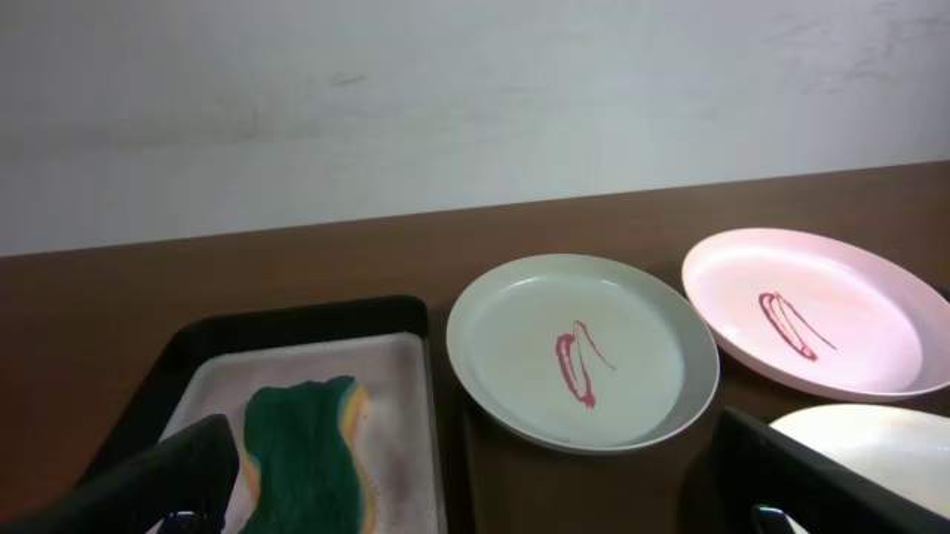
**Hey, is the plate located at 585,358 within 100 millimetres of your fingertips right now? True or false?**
False.

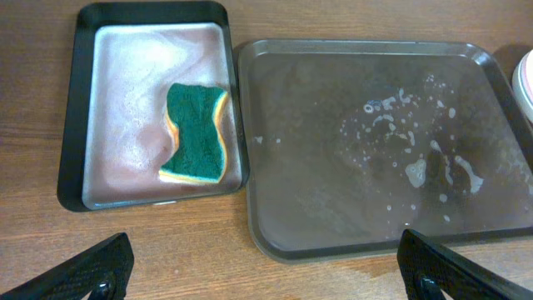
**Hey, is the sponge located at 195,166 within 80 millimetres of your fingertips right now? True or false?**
False.

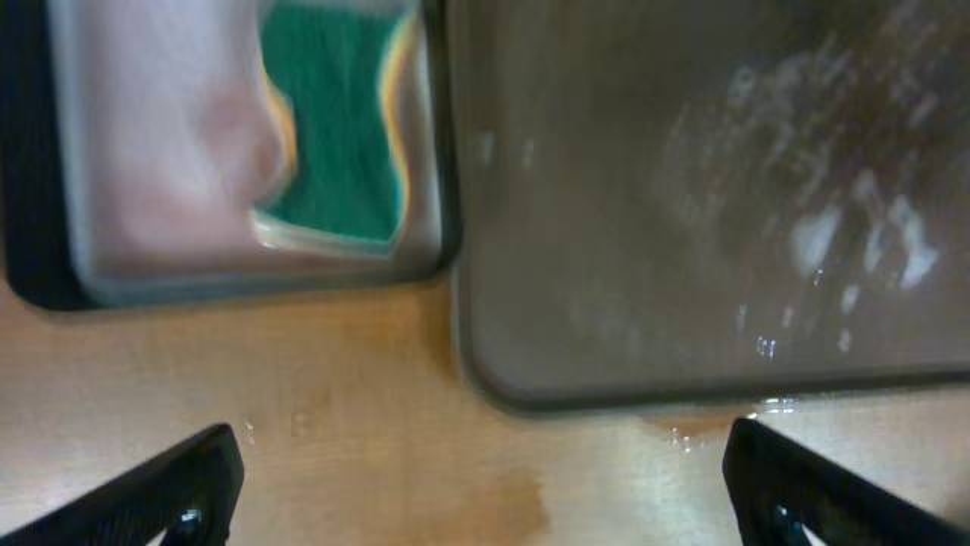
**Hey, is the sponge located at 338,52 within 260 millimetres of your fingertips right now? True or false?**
True.

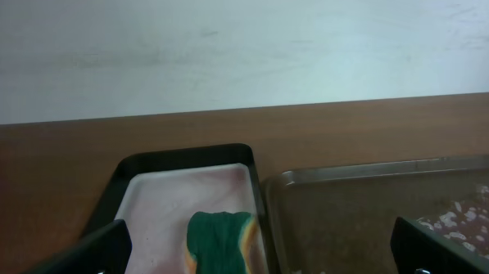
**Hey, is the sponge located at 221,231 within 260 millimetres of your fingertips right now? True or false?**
True.

